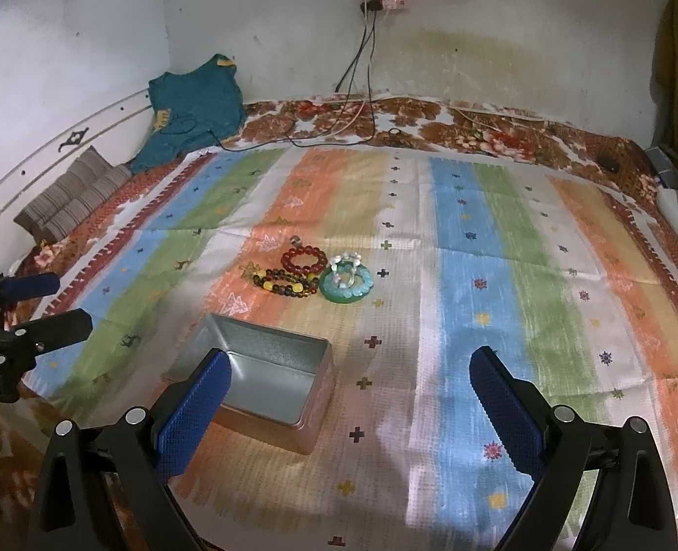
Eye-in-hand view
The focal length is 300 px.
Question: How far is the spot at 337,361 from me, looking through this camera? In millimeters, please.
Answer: 326 millimeters

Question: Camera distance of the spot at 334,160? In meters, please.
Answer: 0.70 meters

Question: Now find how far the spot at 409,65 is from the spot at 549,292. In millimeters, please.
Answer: 905 millimeters

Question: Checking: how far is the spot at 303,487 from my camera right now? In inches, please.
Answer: 8 inches

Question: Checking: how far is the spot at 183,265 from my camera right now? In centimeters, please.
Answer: 45 centimeters

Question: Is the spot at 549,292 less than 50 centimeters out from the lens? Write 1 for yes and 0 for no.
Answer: 1

